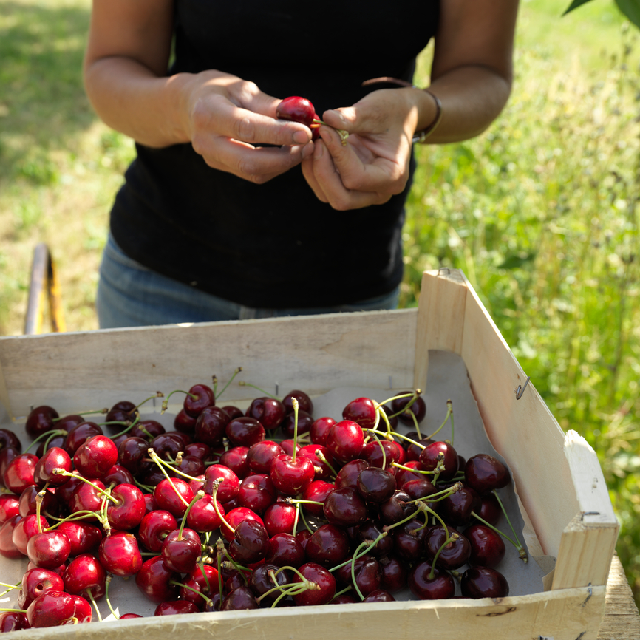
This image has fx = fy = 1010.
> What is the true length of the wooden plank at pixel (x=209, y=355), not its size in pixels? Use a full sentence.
Taking its longest dimension, the wooden plank at pixel (x=209, y=355) measures about 13.1in.
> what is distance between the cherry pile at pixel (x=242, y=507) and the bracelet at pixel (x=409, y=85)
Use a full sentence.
The Euclidean distance from the cherry pile at pixel (x=242, y=507) to the bracelet at pixel (x=409, y=85) measures 15.9in.
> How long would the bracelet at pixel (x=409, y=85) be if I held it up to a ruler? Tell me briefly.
At its longest, the bracelet at pixel (x=409, y=85) measures roughly 2.7in.
